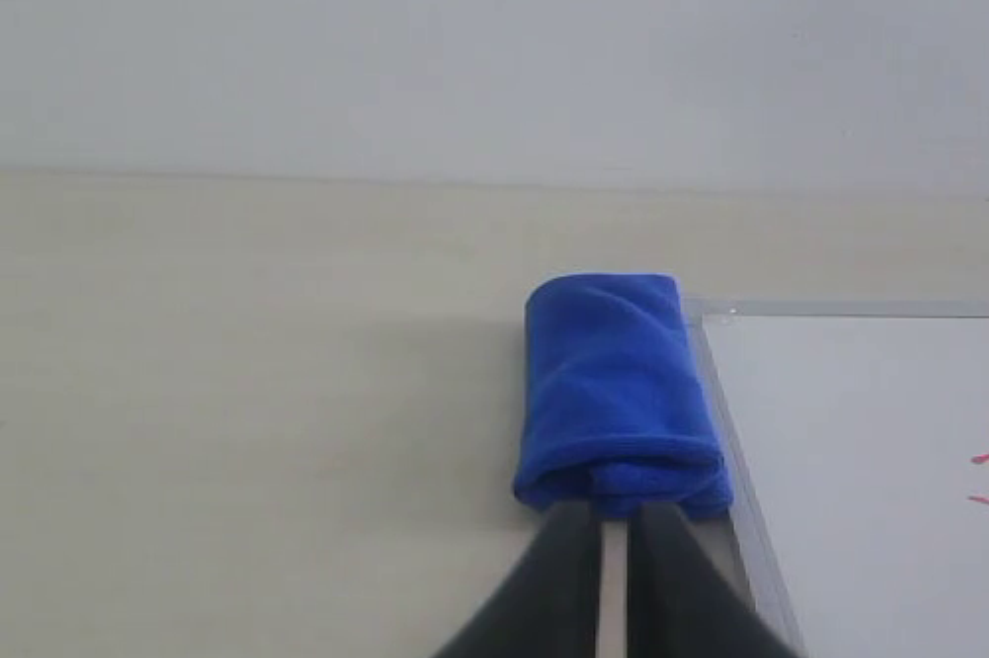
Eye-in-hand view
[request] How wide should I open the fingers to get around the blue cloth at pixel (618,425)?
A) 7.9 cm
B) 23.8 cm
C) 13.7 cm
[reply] A) 7.9 cm
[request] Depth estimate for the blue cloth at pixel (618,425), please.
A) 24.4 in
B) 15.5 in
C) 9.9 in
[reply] B) 15.5 in
